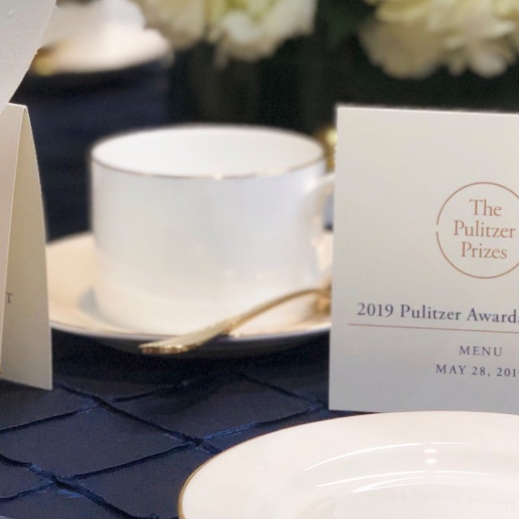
Which one's nearer, the white teacup at 205,223 or the white saucer at 426,514?
the white saucer
What width must the gripper clear to close on the white teacup at 205,223?
90 millimeters
